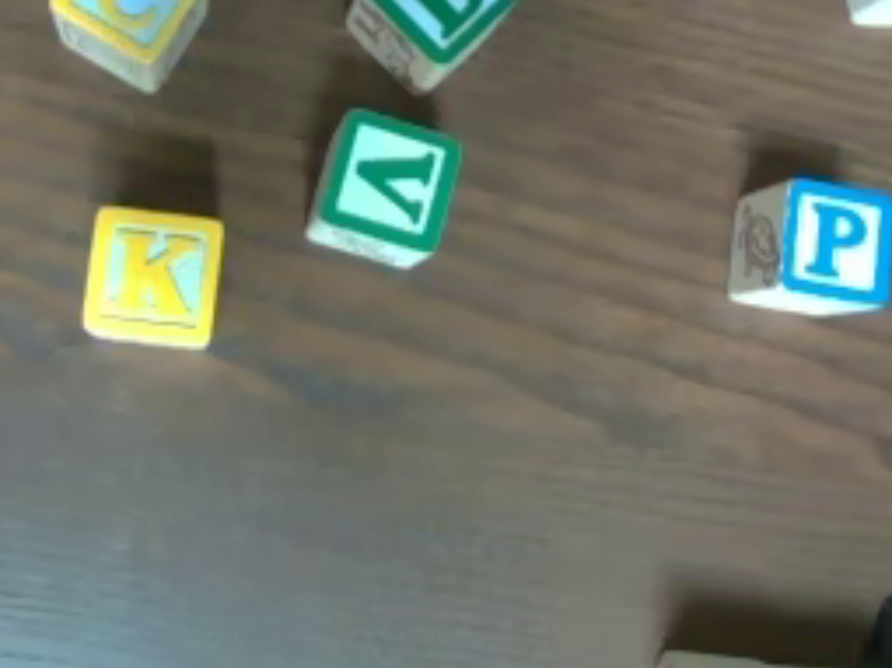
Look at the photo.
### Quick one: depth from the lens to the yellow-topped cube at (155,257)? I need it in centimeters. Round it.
27 cm

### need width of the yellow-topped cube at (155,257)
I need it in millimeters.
30 mm

